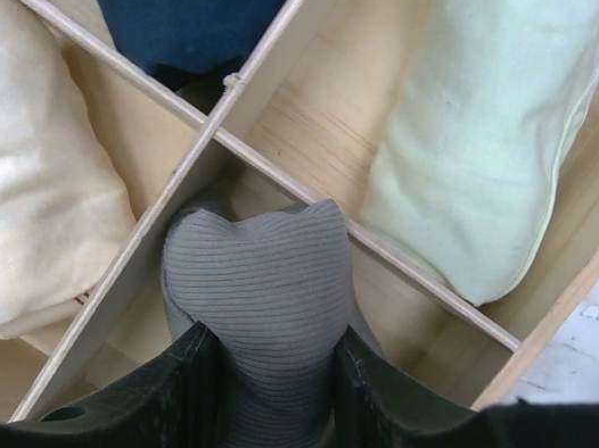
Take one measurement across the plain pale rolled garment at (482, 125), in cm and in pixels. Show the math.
True span ≈ 5.5 cm
Edge pixels: (400, 95), (566, 156)
Span in the image = sqrt((566 - 400)^2 + (156 - 95)^2) = 177 px
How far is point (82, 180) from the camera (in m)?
0.140
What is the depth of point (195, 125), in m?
0.122
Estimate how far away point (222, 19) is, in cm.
11.2
